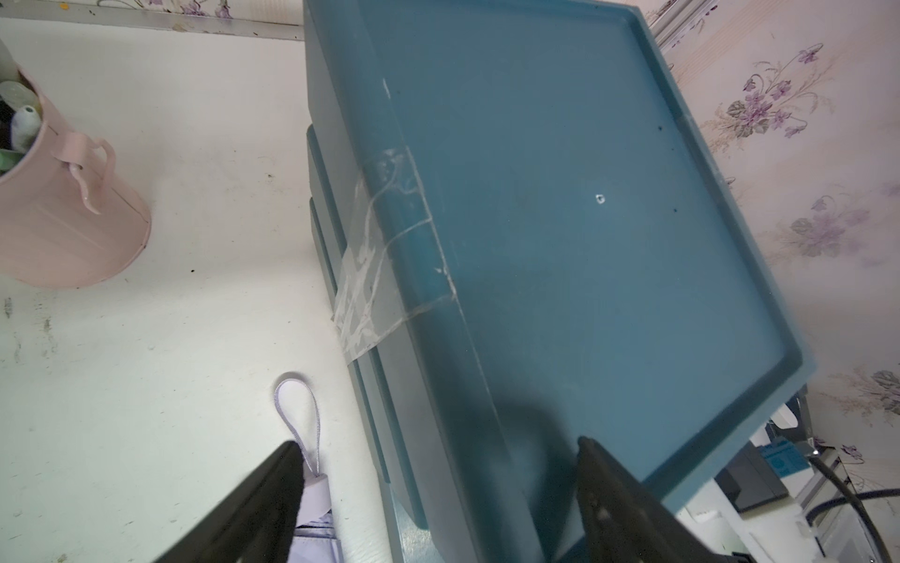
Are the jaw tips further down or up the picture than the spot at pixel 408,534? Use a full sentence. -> The jaw tips are further up in the picture.
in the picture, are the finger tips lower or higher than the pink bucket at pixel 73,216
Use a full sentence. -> In the picture, the finger tips appear lower than the pink bucket at pixel 73,216.
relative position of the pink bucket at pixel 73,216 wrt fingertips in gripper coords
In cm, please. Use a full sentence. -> To bring the fingertips to the pink bucket at pixel 73,216, the gripper must move 22.4 centimeters left, 3.4 centimeters up and 12.3 centimeters forward.
